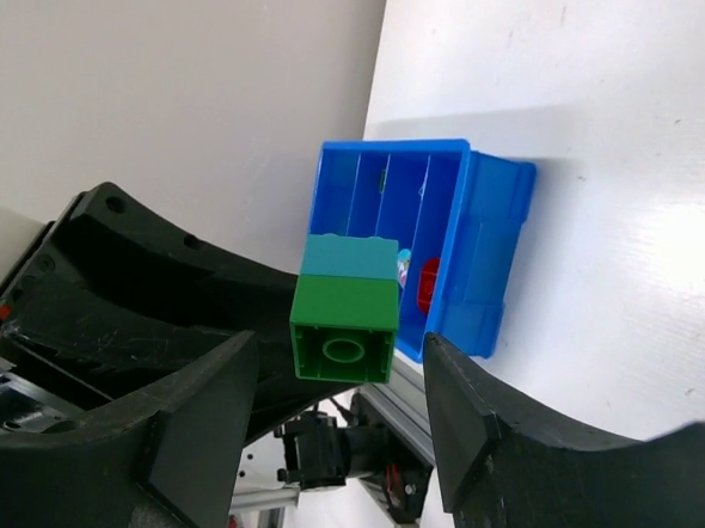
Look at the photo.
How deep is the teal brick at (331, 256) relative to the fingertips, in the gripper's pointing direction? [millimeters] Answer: 23 millimeters.
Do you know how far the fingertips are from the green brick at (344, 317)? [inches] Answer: 0.6 inches.
